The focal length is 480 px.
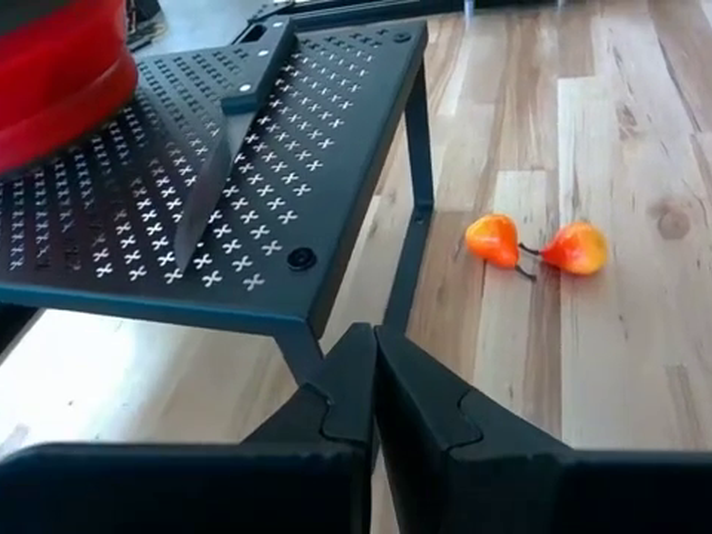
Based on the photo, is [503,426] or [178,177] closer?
[503,426]

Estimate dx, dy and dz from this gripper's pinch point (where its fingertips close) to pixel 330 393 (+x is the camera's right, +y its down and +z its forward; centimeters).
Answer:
(-0.8, -0.2, -3.9)

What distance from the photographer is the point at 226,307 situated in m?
0.141

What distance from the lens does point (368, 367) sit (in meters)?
0.082

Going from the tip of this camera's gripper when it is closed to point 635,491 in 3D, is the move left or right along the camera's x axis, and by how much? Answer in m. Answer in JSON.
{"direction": "right", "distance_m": 0.017}

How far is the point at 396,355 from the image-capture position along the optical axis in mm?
87

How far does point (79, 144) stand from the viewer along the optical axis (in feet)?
0.782

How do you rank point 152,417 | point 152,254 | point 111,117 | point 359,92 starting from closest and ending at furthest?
point 152,254 < point 359,92 < point 111,117 < point 152,417

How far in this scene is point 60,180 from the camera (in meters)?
0.222

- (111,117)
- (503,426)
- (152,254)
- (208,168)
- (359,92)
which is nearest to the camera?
(503,426)

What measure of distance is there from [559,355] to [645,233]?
11.0 cm

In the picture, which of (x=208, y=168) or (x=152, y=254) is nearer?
(x=152, y=254)

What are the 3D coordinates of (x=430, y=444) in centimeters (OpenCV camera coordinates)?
(1.0, 2.3, 6.3)

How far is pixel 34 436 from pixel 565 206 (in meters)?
0.381

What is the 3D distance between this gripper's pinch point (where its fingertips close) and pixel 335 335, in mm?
192

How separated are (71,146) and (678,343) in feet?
1.065

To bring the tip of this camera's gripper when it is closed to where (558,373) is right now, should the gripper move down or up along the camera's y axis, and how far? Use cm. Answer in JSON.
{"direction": "down", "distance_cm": 3.5}

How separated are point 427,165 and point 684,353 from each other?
7.38 inches

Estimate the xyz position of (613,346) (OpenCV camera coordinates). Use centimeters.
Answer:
(13.5, 4.2, 25.9)

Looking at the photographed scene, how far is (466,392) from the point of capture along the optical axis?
73mm

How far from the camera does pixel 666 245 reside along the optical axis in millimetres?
299

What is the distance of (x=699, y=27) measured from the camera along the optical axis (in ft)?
1.565

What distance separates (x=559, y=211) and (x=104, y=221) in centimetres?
28.5

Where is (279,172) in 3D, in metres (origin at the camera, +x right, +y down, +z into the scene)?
(-0.030, -0.037, 0.189)

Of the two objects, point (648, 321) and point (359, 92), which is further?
point (648, 321)

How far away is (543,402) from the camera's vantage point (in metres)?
0.245

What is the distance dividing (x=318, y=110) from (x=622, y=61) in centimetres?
37.9
